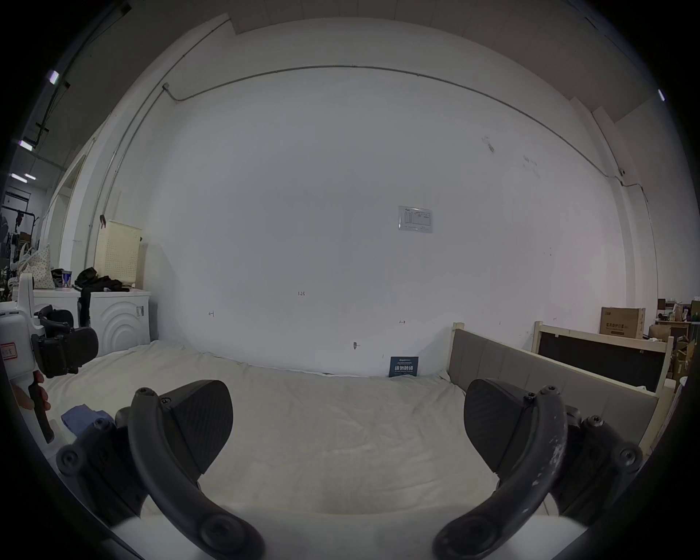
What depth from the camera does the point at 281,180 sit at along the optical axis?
1243mm

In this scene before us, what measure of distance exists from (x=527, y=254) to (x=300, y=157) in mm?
1838

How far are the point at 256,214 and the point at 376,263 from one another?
2.771ft

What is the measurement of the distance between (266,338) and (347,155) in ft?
4.314

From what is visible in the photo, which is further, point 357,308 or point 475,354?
point 357,308

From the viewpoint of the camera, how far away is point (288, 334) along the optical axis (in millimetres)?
1190

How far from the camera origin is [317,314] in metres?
1.197

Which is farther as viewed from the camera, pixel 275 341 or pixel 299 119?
pixel 299 119

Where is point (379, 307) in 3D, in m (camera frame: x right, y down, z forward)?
(0.171, 0.160, 1.198)

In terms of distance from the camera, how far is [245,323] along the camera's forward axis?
1.194 m

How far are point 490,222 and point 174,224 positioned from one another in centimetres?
243.5

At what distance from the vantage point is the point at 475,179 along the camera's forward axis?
1244 millimetres

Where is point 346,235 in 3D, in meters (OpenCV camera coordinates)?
(-0.020, -0.270, 1.222)

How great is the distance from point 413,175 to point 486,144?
861 mm

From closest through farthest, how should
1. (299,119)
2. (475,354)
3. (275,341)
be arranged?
(475,354) → (275,341) → (299,119)

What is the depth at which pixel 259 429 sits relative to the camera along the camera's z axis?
53.2cm

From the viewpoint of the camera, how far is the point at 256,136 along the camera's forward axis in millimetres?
1267

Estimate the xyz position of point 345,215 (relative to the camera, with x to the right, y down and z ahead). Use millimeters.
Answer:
(-32, -398, 1229)

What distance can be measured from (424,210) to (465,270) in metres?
0.469

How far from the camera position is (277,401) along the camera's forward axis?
737mm

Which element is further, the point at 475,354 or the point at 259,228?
the point at 259,228

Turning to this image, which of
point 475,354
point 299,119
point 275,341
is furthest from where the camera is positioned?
point 299,119

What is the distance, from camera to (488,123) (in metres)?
1.277
